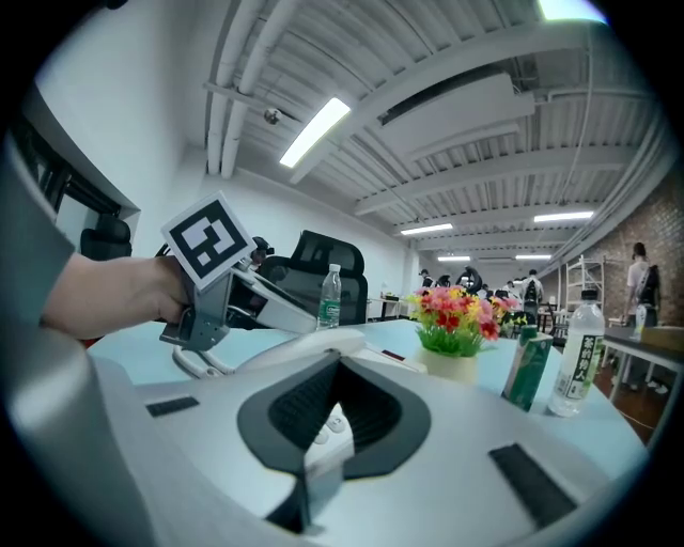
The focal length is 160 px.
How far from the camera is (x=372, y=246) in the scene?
412.5 centimetres

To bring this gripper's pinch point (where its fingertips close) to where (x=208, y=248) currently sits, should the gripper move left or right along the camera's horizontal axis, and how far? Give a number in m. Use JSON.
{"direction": "left", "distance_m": 0.104}

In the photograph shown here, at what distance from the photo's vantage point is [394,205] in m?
3.593

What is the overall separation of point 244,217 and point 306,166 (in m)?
1.319

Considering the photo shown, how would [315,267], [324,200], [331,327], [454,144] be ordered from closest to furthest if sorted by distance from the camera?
[331,327] < [315,267] < [454,144] < [324,200]

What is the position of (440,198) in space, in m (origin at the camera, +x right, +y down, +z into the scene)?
(2.157, -1.627, 3.047)

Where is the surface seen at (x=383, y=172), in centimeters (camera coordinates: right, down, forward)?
(74.2, -182.3, 263.3)

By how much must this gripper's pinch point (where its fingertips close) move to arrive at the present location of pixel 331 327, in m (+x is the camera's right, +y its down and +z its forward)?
(-0.024, 0.109, 0.352)

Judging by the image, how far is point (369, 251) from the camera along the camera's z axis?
4052 mm

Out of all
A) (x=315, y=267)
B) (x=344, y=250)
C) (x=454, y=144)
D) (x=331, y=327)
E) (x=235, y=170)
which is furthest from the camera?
(x=235, y=170)

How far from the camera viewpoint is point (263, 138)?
198.4 centimetres

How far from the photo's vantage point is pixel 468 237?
4.065 meters

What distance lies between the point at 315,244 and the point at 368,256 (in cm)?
348.3

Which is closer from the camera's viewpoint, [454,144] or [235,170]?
[454,144]

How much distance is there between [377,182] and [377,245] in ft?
5.599

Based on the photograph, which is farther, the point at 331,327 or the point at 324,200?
the point at 324,200

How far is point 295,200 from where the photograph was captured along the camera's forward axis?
2.906 m

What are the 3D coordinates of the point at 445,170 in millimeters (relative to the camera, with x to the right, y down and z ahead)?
(1778, -1768, 2252)

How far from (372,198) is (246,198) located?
2.555 m

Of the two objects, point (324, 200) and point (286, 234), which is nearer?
point (286, 234)

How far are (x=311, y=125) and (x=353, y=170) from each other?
1588 mm

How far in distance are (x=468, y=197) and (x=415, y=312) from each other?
3.945 m

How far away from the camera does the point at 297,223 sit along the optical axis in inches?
116.26

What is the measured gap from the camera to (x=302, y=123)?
1.728 meters

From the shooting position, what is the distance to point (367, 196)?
3488 mm

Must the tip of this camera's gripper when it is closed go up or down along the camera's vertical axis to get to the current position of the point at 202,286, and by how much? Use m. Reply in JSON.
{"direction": "up", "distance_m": 0.041}

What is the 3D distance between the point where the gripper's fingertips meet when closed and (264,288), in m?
0.113
